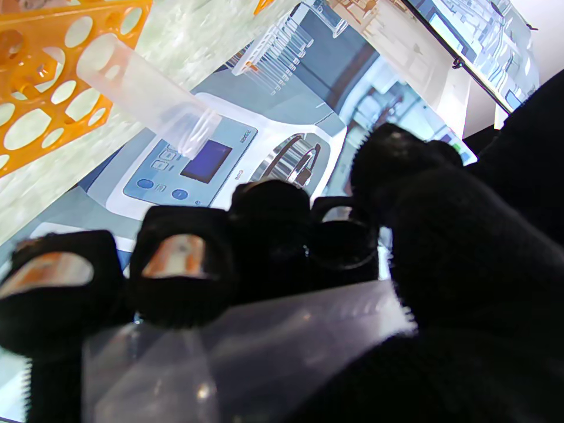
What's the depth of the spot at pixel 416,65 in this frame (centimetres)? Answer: 255.7 cm from the camera.
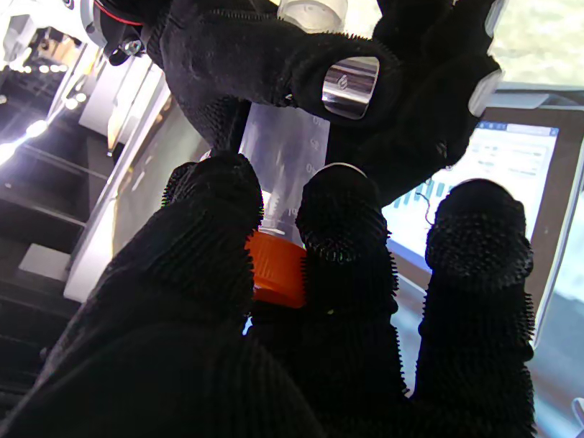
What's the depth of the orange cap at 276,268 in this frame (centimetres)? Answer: 11.9 cm from the camera.
